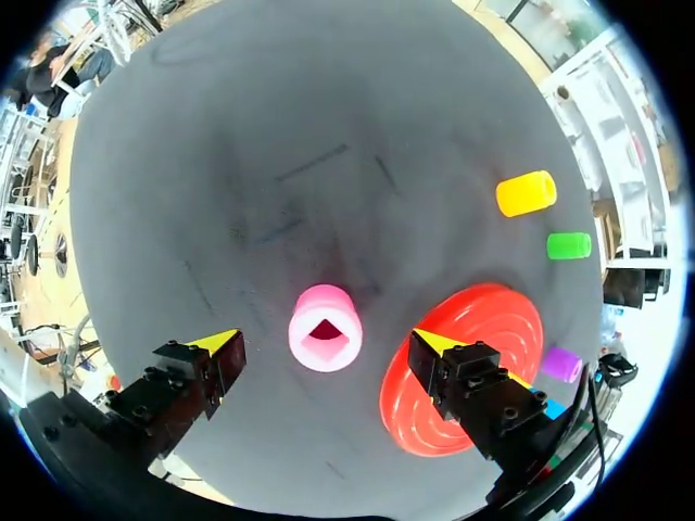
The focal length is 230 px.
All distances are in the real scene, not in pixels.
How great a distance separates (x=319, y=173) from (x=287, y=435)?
0.705 feet

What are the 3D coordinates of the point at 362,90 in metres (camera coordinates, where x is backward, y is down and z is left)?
(-0.149, -0.130, -0.022)

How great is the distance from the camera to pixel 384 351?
0.151m

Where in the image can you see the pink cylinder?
(325, 327)

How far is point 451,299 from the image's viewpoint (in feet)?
0.496

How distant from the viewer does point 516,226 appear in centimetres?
15.5

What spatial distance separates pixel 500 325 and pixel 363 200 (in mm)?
141

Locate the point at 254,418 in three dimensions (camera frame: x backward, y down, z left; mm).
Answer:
(-149, 140, 68)

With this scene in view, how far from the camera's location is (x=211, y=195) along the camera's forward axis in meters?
0.146

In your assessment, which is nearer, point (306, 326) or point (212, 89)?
point (306, 326)

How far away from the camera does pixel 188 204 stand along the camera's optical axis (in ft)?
0.476

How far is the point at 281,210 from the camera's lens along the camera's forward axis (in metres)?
0.148

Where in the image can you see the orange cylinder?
[526,193]

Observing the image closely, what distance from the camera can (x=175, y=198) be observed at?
0.474 feet

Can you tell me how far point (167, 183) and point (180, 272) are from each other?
0.074 metres

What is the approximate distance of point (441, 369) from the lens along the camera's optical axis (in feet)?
0.231

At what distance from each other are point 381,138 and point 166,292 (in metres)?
0.203

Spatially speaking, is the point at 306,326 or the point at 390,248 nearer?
the point at 306,326

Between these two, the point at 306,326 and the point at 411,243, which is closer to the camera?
the point at 306,326
